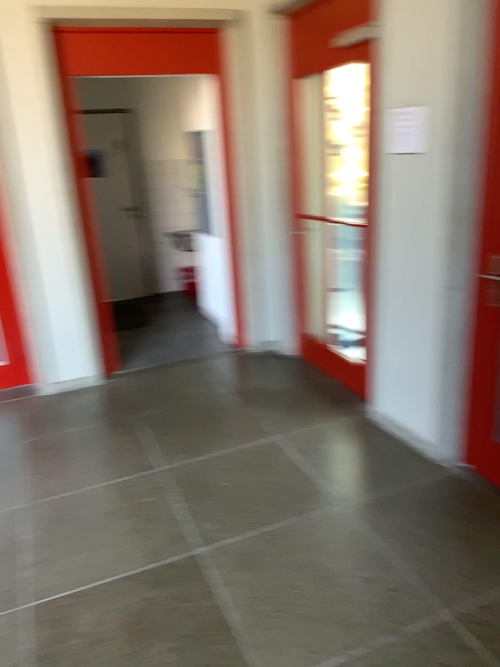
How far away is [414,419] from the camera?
282 centimetres

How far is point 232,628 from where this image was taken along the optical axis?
1896 millimetres

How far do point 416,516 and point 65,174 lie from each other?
3004 millimetres

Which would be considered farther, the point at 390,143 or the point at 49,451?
the point at 49,451

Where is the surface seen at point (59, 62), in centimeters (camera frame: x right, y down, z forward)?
(-122, -171, 358)

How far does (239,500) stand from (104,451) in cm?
93

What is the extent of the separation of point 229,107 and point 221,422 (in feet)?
7.39

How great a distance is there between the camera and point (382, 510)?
243 centimetres

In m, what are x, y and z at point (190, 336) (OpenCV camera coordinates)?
(-0.52, 0.09, 4.88)

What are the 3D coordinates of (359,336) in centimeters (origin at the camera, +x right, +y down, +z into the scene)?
(63, 6, 314)

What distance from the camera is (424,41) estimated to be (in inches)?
90.9

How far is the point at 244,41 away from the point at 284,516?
3.11 m

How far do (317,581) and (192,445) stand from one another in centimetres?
120

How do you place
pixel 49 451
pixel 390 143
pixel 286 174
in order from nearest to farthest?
pixel 390 143
pixel 49 451
pixel 286 174

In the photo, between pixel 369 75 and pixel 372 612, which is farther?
pixel 369 75

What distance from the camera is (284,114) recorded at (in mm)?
3609

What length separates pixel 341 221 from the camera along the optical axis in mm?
3156

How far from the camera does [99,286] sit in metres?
4.12

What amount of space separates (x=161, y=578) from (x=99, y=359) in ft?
7.43

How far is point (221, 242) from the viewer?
4.31 meters

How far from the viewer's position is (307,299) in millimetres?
3809

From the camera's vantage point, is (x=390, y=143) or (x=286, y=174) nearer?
(x=390, y=143)

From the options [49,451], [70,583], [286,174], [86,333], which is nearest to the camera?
[70,583]
